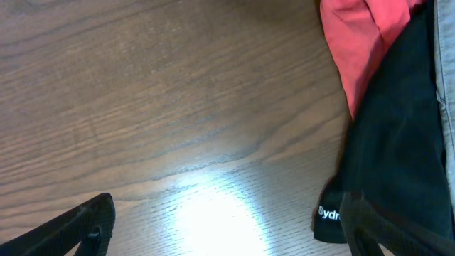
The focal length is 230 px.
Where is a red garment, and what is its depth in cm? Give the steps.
Pixel: (364, 23)
Opposite edges: (321, 18), (383, 56)
Apparent span = √((383 - 321)² + (56 - 18)²) = 73 px
Actual span ≈ 7.3 cm
Depth = focal length · actual span / apparent span = 230 · 7.3 / 73 = 23.0 cm
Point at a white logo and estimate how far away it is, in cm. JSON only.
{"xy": [332, 214], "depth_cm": 25.0}
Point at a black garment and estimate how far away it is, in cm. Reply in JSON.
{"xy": [391, 171], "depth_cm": 23.4}
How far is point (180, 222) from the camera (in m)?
0.269
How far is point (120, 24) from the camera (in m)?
0.239
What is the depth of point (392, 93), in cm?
21.7
